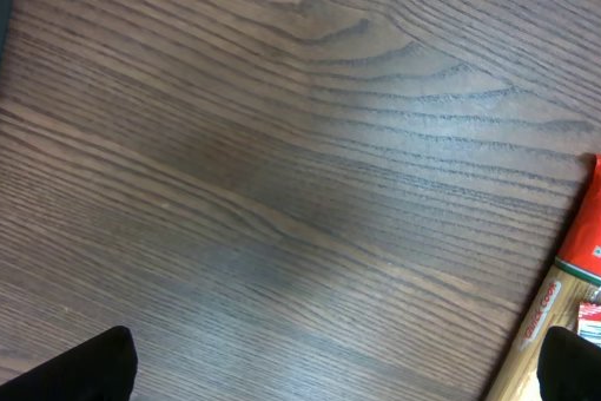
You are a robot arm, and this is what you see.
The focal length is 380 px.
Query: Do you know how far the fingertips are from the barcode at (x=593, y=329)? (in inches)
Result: 7.6
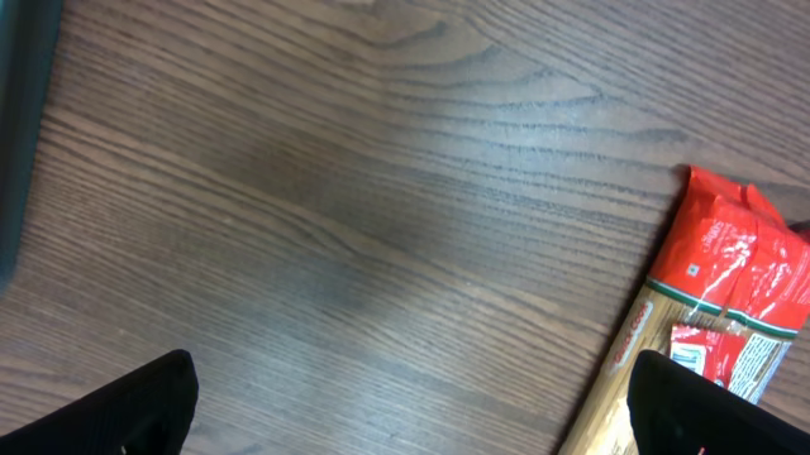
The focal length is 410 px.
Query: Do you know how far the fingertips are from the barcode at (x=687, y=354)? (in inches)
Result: 7.6
